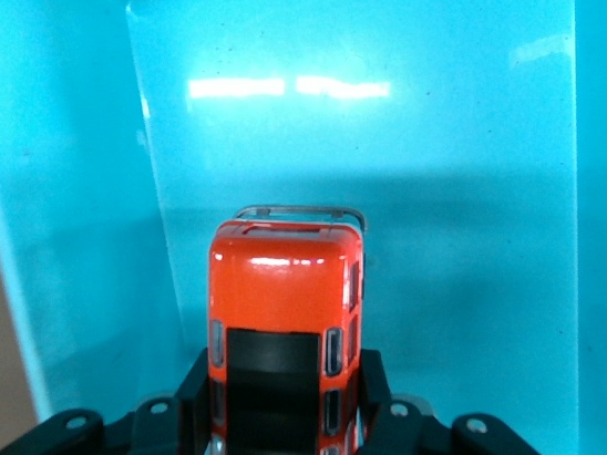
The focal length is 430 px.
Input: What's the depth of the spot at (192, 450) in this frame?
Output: 0.124 m
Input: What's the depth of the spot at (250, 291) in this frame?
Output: 0.122 m
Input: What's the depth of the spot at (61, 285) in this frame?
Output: 0.162 m
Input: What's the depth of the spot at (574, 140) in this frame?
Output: 0.203 m
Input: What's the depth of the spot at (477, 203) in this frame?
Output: 0.216 m
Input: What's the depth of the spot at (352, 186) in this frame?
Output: 0.218 m
